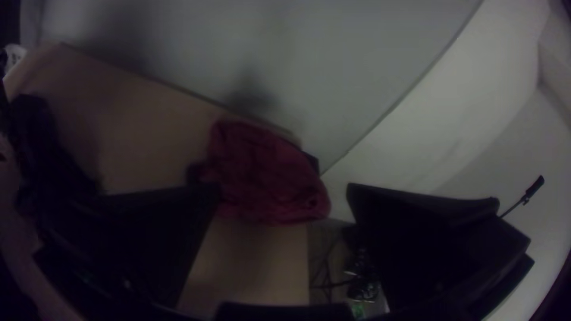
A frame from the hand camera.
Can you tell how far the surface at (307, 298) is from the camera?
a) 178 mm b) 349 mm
b
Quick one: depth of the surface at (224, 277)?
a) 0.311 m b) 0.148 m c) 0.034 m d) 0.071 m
a
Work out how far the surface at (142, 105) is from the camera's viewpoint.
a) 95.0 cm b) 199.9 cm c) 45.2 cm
c
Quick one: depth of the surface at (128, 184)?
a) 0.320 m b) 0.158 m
a
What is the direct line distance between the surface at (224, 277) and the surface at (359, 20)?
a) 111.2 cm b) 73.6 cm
b
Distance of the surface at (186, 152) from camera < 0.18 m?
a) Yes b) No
b
